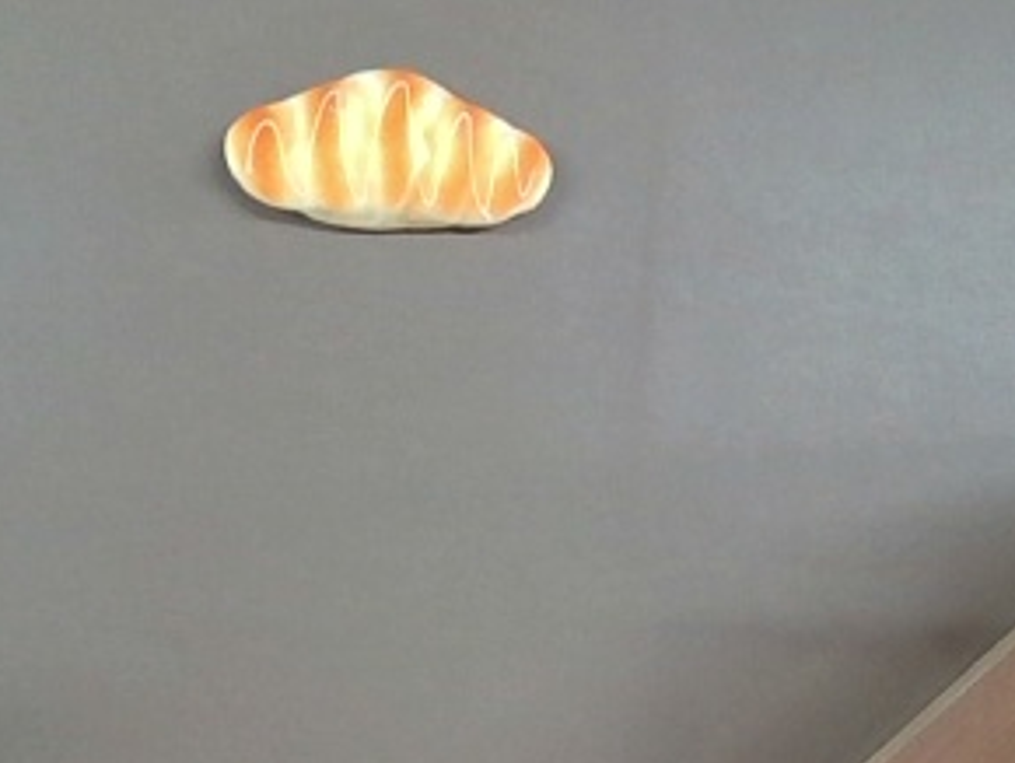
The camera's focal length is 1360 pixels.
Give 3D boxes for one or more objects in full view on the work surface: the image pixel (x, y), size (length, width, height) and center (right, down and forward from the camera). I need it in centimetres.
toy croissant: [369, 148]; [13.1, 6.0, 2.8]; [-5.0, -9.4, 57.5] cm

